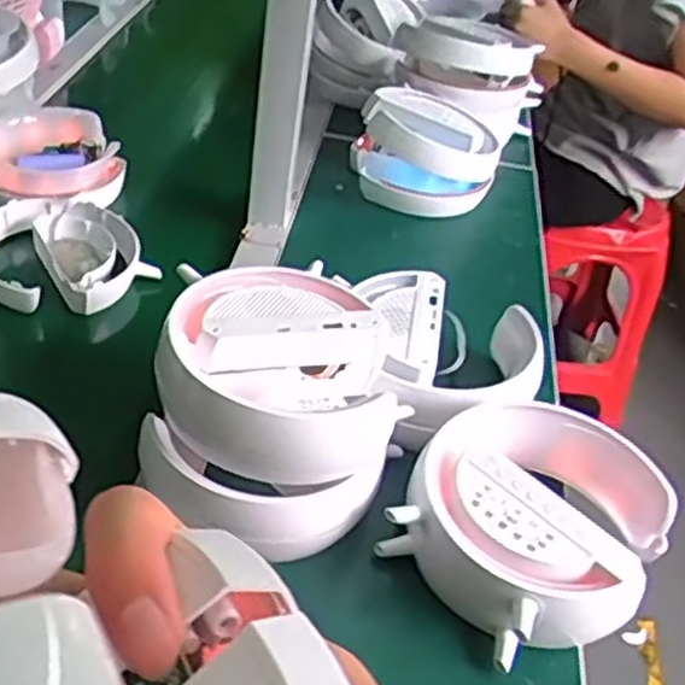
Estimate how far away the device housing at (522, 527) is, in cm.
53.9
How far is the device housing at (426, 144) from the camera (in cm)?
91.4
